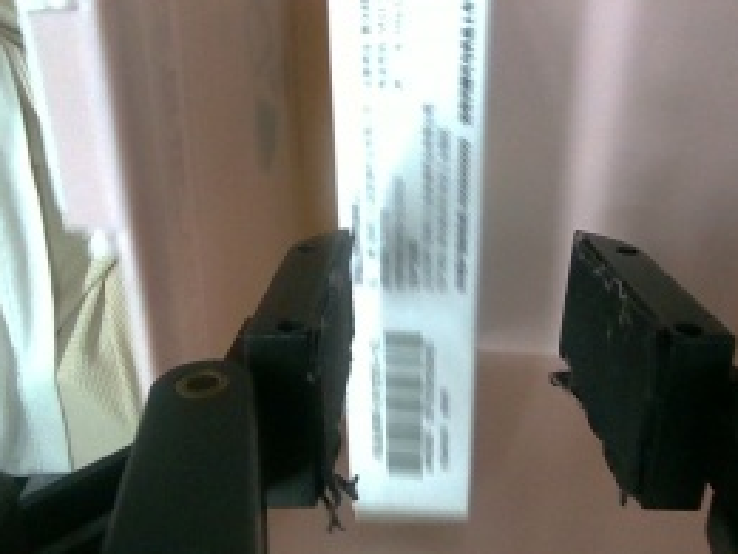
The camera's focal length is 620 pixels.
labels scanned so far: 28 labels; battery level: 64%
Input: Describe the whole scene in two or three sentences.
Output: Two black gripper fingers with frayed edges are open in front of a pale pinkish surface. Between them is a long white strip with blurry print and a barcode. Whitish and cream fabric-like material is visible along the left edge.
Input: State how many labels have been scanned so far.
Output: 28 labels
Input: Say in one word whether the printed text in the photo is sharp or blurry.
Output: Blurry
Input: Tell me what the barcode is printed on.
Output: A long white label
Input: distance between the point at 410,129 and the surface at 38,52? Roughly is fine.
Output: 6 cm.
